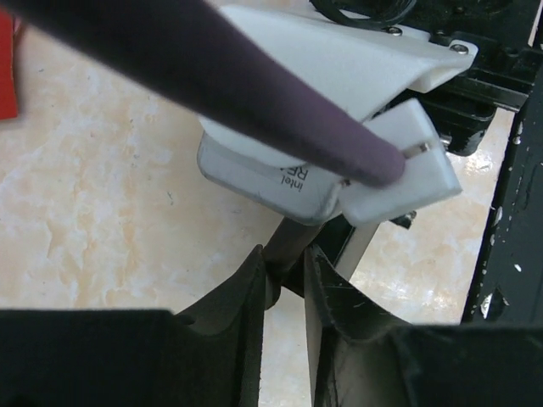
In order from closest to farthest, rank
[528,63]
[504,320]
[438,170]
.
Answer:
1. [438,170]
2. [528,63]
3. [504,320]

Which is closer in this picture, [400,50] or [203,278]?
[400,50]

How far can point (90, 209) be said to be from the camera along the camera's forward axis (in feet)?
0.921

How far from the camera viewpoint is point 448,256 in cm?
26.1

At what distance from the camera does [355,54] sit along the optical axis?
80mm

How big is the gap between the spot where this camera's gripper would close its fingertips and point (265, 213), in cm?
12.4

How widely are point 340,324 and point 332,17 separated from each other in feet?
0.323

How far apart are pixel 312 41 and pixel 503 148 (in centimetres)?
24.5

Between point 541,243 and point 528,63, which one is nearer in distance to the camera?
point 528,63

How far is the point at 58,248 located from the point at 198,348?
0.921 feet

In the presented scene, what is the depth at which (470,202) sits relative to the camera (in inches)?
10.36

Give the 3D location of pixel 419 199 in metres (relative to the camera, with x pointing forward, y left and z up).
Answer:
(0.062, -0.025, 0.001)

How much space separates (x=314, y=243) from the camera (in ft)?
0.494

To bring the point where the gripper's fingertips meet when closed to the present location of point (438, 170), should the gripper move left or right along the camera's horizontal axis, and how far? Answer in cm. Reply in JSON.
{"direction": "right", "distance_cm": 2.2}

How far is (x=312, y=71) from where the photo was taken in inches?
3.22

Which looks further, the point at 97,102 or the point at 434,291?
the point at 97,102

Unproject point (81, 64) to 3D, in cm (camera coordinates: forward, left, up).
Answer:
(29.1, 14.8, 10.9)

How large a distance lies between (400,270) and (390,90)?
210 mm

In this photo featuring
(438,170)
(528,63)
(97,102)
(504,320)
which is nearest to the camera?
(438,170)

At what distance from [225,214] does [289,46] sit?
0.652 ft

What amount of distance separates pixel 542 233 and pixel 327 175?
25.2 cm

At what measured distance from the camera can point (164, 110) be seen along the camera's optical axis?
0.930 ft

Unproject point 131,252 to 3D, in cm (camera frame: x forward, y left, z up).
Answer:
(27.6, 10.4, -3.6)

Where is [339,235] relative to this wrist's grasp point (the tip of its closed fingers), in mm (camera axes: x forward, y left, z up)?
(4, -22, 6)

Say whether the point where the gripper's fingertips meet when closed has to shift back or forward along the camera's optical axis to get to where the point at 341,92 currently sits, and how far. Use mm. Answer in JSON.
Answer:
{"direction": "back", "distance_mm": 70}

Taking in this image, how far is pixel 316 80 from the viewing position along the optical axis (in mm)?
81

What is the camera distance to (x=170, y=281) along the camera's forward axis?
0.272 meters
